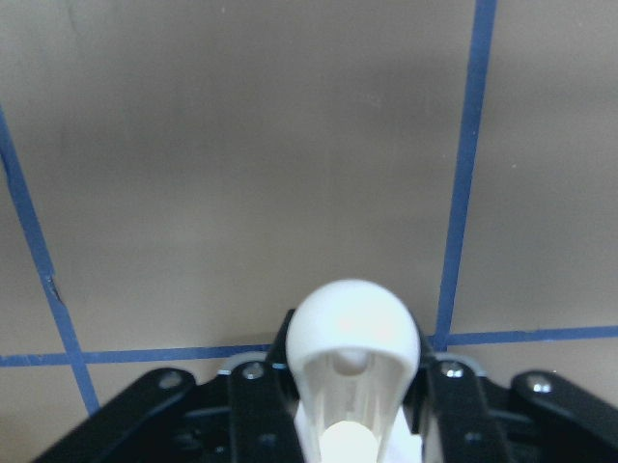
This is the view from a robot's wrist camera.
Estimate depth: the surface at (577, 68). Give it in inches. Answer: It's 8.8 in away.
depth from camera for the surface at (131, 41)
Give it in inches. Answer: It's about 8.4 in away.
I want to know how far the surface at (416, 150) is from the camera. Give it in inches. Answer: The camera is 9.4 in from the surface at (416, 150).
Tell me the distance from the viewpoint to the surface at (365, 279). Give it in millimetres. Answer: Maybe 271 mm.
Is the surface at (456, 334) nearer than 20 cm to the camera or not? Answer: No.
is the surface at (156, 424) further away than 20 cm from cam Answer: No.
